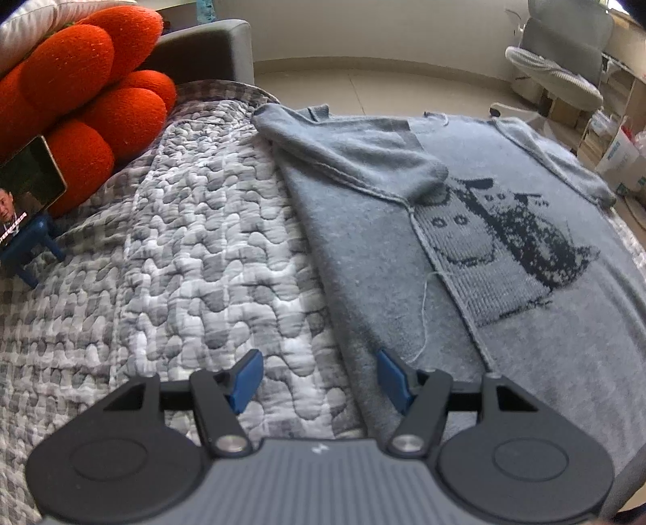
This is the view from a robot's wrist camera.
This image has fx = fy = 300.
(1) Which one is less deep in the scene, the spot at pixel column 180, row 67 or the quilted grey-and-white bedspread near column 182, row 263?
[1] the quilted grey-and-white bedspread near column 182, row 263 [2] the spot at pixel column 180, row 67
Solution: [1] the quilted grey-and-white bedspread near column 182, row 263
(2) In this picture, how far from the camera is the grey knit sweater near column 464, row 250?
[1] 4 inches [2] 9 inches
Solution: [2] 9 inches
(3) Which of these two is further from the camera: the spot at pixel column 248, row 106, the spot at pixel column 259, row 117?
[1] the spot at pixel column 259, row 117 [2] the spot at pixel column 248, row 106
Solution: [2] the spot at pixel column 248, row 106
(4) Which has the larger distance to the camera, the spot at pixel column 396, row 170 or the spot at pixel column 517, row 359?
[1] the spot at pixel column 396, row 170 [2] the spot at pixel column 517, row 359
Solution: [1] the spot at pixel column 396, row 170
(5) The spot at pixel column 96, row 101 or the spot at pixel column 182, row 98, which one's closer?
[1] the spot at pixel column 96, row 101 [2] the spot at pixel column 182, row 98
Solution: [1] the spot at pixel column 96, row 101
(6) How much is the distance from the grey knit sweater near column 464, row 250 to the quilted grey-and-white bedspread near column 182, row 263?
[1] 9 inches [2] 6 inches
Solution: [1] 9 inches
